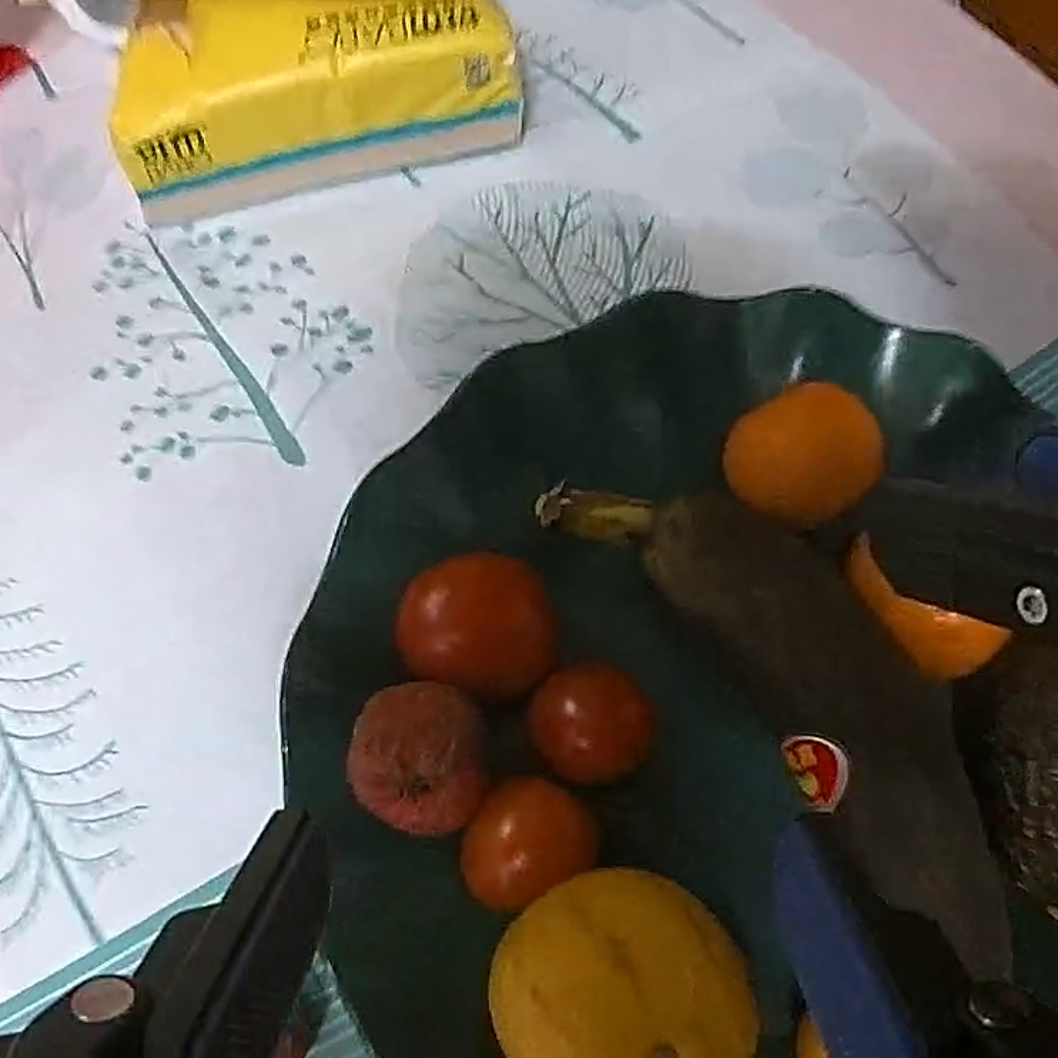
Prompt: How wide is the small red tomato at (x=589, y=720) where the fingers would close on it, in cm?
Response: 2.7 cm

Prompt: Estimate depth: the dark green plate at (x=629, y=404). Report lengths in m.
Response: 0.225 m

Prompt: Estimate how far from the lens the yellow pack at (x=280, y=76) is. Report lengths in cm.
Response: 22.5 cm

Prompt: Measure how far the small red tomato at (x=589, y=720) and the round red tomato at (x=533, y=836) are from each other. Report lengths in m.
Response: 0.027 m

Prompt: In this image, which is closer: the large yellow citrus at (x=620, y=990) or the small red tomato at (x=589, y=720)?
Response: the large yellow citrus

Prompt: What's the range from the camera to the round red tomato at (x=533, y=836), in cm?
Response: 17.8 cm

